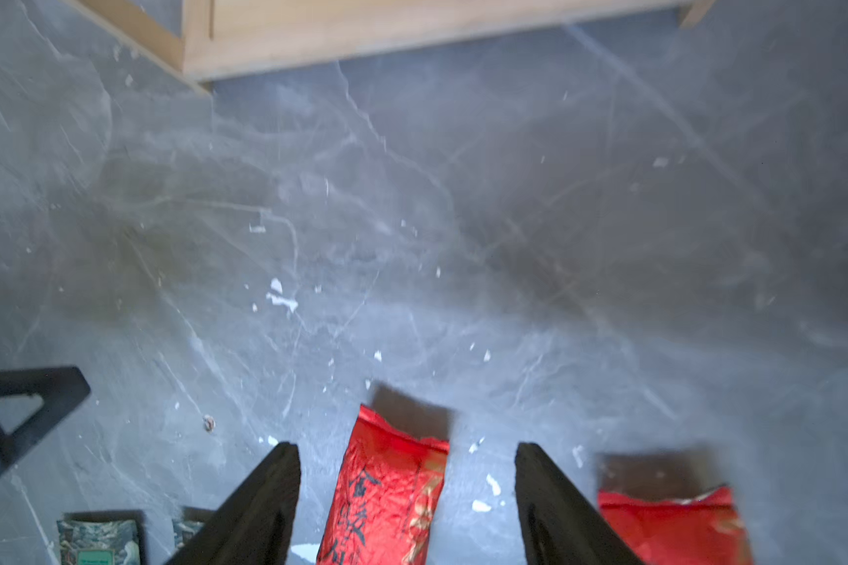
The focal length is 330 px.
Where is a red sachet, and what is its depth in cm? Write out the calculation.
Pixel: (389, 486)
Endpoints: (337, 484), (434, 509)
Span in the image = √((434 - 337)² + (509 - 484)²) = 100 px
Actual span ≈ 5.3 cm
Depth = focal length × actual span / span in the image = 330 × 5.3 / 100 = 17.5 cm
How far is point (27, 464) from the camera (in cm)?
26.9
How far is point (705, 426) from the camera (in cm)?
16.8
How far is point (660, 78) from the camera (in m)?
0.180
